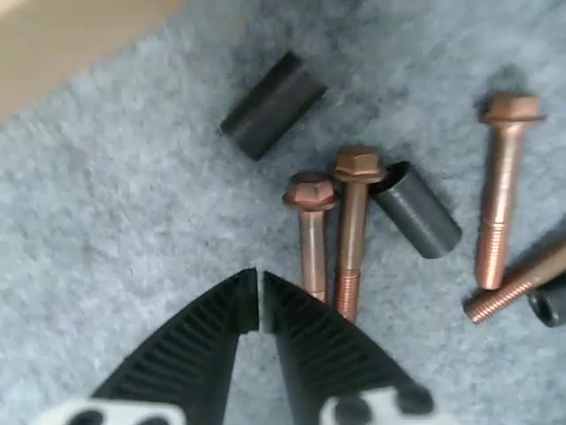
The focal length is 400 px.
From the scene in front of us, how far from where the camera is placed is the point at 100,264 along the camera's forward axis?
176 millimetres

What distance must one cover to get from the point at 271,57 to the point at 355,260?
0.275ft

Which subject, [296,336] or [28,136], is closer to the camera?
[296,336]

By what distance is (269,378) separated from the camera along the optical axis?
0.193 m

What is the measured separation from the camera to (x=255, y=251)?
173 mm

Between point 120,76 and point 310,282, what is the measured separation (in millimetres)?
107

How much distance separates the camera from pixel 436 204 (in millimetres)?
152

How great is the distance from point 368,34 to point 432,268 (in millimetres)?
98

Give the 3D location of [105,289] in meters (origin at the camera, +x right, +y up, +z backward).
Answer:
(-0.076, -0.035, -0.181)

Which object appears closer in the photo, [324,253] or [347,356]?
[347,356]

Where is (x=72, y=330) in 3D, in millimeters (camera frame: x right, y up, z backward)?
(-95, -56, -189)

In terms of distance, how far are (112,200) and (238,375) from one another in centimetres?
10.1

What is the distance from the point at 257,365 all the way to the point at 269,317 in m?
0.080

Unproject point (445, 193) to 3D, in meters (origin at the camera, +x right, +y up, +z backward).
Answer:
(0.069, 0.007, -0.164)

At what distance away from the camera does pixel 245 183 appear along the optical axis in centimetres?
16.3

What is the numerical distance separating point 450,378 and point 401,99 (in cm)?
13.5

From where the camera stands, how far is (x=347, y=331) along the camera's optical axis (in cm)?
9.8

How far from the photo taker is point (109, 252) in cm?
17.4

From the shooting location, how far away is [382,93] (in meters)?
0.151

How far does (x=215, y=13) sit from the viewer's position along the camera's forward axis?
140 millimetres

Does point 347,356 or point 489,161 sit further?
point 489,161
